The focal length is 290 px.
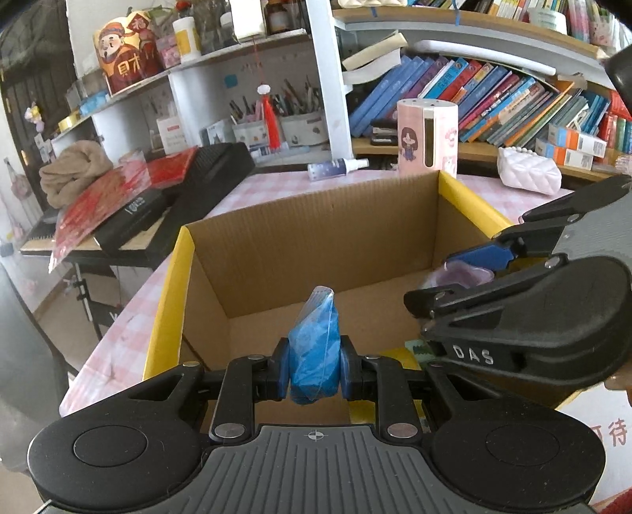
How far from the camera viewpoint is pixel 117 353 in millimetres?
275

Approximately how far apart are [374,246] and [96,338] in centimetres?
169.3

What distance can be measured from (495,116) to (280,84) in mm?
575

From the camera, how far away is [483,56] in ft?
1.259

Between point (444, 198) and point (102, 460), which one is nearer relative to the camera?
point (102, 460)

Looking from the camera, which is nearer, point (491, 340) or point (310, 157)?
point (491, 340)

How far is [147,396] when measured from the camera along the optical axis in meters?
0.072

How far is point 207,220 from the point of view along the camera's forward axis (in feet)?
0.740

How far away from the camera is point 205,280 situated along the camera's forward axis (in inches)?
9.86

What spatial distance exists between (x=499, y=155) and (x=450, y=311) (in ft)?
1.598

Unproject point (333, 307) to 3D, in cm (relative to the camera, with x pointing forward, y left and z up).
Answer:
(13.3, -0.7, -1.6)

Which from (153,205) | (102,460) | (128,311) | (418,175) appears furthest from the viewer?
(153,205)

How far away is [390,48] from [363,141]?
211mm

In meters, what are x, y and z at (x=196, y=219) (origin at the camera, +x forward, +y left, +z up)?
(0.500, 0.221, 0.097)

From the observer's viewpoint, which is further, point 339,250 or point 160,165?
point 160,165

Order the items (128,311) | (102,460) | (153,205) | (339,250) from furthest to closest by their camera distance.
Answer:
(153,205), (128,311), (339,250), (102,460)

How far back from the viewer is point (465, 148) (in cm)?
50.8

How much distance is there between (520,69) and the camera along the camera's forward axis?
386 mm

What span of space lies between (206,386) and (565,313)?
0.112m

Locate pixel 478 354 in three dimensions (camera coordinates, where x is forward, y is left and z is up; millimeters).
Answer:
(85, -53, -27)

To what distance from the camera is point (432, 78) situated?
1.523ft

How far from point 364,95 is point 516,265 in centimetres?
53.7

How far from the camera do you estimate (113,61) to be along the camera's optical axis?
489mm
